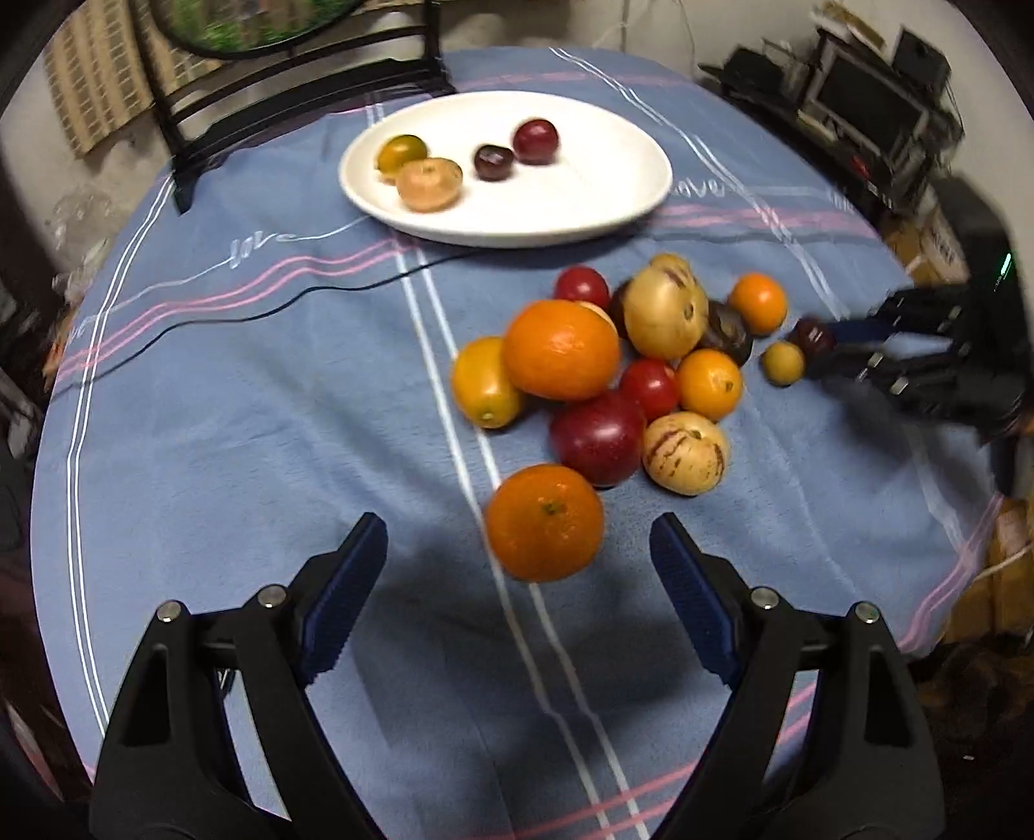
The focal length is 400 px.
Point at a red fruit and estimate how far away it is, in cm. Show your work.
Location: (598, 435)
Edges: (558, 458), (645, 425)
Span in pixels = √((645 − 558)² + (458 − 425)²) = 93 px
Real span ≈ 3.8 cm
Depth = focal length × real span / span in pixels = 400 × 3.8 / 93 = 16.3 cm
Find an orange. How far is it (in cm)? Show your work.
Location: (543, 517)
Edges: (492, 549), (598, 496)
Span in pixels = √((598 − 492)² + (549 − 496)²) = 119 px
Real span ≈ 4.3 cm
Depth = focal length × real span / span in pixels = 400 × 4.3 / 119 = 14.5 cm
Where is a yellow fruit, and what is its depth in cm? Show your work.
Location: (486, 395)
Edges: (468, 343), (500, 428)
Span in pixels = √((500 − 468)² + (428 − 343)²) = 91 px
Real span ≈ 3.9 cm
Depth = focal length × real span / span in pixels = 400 × 3.9 / 91 = 17.1 cm
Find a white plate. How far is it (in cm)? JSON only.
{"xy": [608, 176], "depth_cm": 28.1}
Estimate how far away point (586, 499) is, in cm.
14.0
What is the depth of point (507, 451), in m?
0.181
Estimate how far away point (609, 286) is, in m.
0.230
